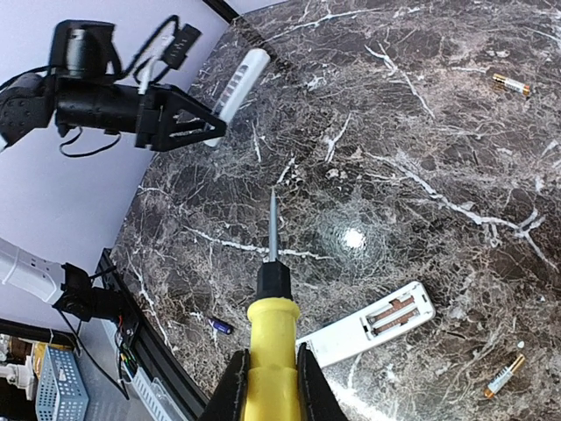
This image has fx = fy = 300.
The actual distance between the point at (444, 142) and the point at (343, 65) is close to 0.199m.
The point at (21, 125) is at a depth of 0.241m.
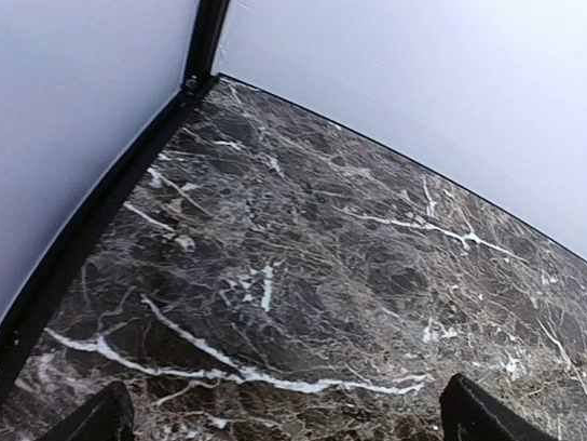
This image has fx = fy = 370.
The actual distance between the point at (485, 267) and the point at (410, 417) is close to 0.213m.
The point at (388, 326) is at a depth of 0.295m.
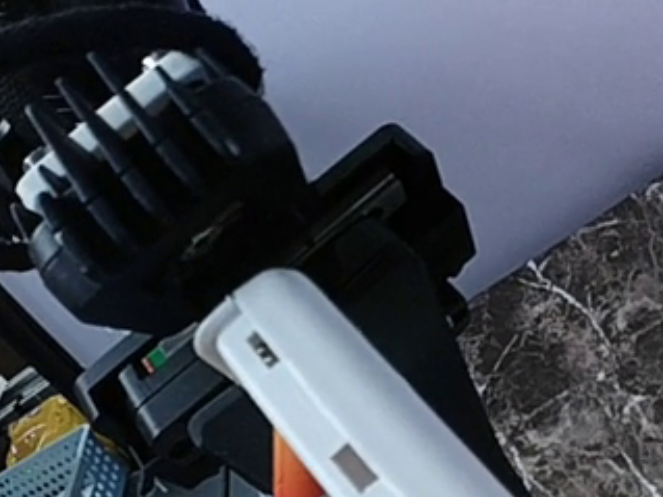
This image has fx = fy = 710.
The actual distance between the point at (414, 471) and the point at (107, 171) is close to 0.049m.
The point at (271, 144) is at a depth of 0.084m.
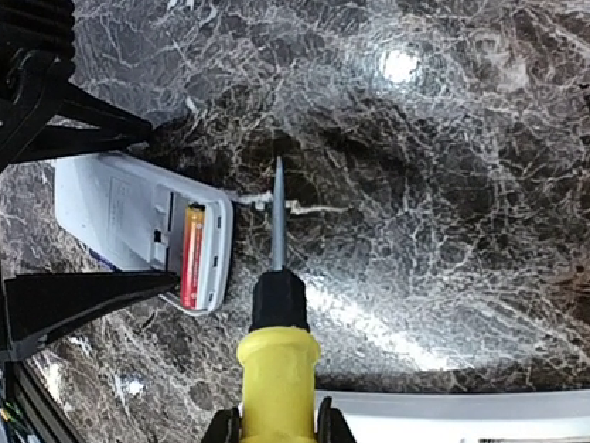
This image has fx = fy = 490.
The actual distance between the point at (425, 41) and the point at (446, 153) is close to 0.036m.
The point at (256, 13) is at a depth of 0.180m.
